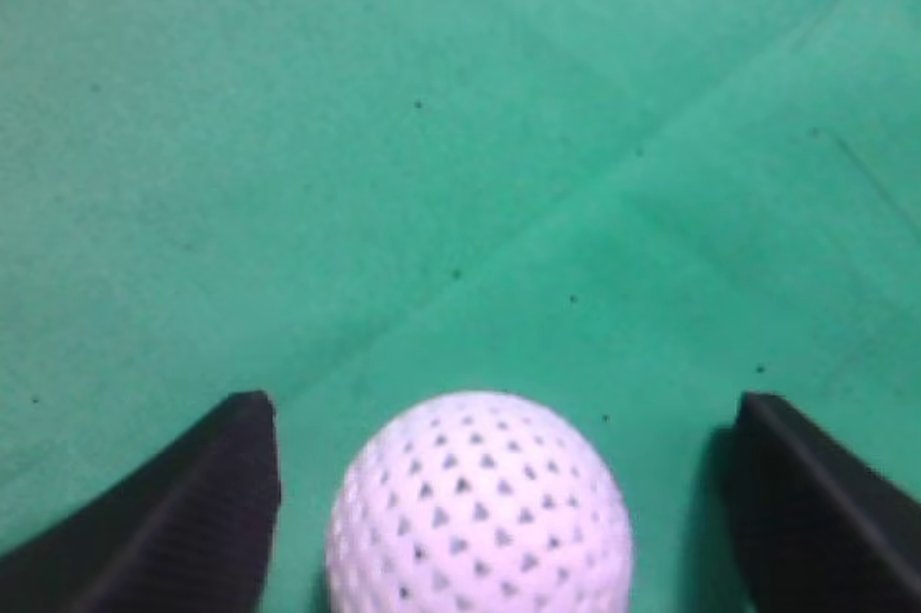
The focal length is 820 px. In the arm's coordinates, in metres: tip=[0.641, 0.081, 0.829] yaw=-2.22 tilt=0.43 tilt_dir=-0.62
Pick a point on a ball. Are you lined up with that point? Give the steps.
Ball: pixel (481, 545)
Where the gripper would land: (509, 454)
Offset right in the image: about -0.003 m
Offset up in the image: about -0.005 m
Image right, in the arm's axes = (cos(yaw), sin(yaw)) = (cos(-2.22), sin(-2.22)) = (-0.605, -0.797)
Image up, in the arm's axes = (-sin(yaw), cos(yaw)) = (0.797, -0.605)
Move = offset right * image right + offset up * image up = -0.003 * (-0.605, -0.797) + (-0.005) * (0.797, -0.605) = (-0.002, 0.005) m
Target = tip + move = (0.641, 0.081) + (-0.002, 0.005) = (0.639, 0.086) m
Distance to move = sqrt((-0.002)^2 + 0.005^2) = 0.005 m
Lined up (within 0.02 m)? 0.005 < 0.02, so yes
